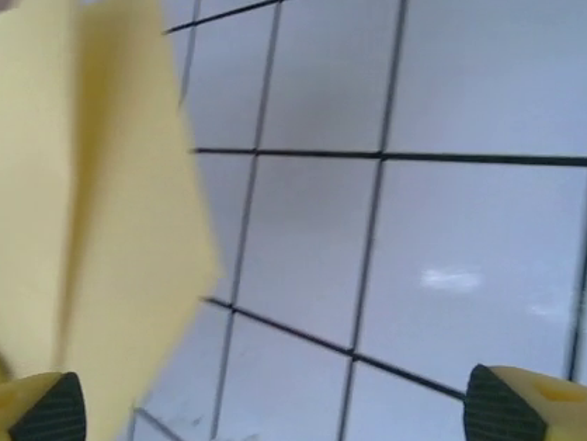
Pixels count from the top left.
Report the depth value at the paper at (51, 176).
Answer: 16.4 centimeters.
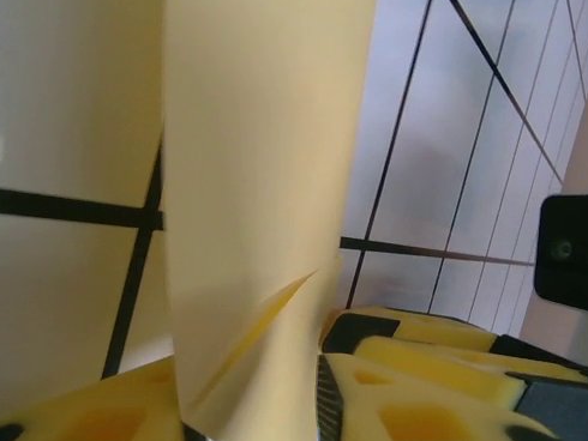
Report the depth value at the paper at (259, 151).
Answer: 10.1 centimeters.
